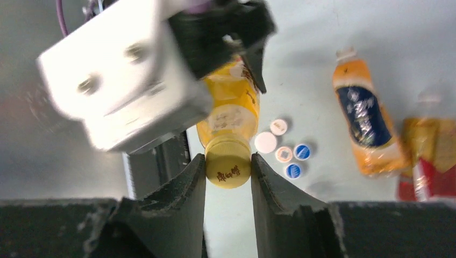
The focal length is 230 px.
Operator: Which is it in the photo: is the dark-blue label to the left or to the right of the yellow cap seen at <228, 168>?
a: left
b: right
Robot: b
Operator: in this photo, which way does the gold-and-red labelled bottle have to slide to end up at the yellow cap seen at <228, 168>: right or left?
a: left
b: right
Robot: a
Operator: Going by the picture alone, is the yellow cap seen at <228, 168> up or down from the dark-blue label? Select one.
a: down
b: up
Robot: a
Operator: The dark-blue label is staying where it is; to get the yellow cap seen at <228, 168> there, must it go farther from the camera or closer to it?
a: farther
b: closer
Robot: a
